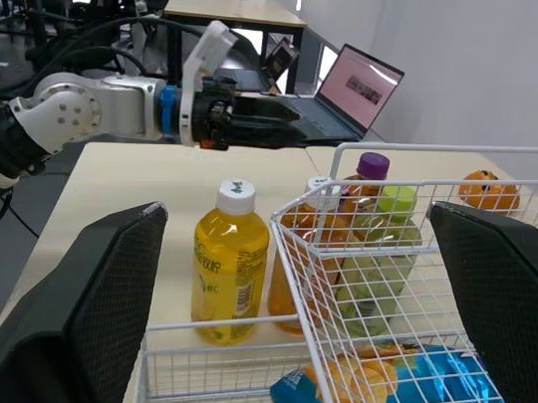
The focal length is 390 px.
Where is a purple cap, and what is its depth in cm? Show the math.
Location: (374, 165)
Edges: (359, 163), (387, 170)
Size in pixels = √((387 - 359)² + (170 - 163)²) = 29 px
Actual size ≈ 2.6 cm
Depth = focal length · actual size / size in pixels = 390 · 2.6 / 29 = 35.0 cm
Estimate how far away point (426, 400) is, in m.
0.225
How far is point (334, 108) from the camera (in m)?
1.214
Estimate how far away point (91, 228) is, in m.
0.076
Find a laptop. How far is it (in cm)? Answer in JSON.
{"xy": [359, 86], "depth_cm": 114.4}
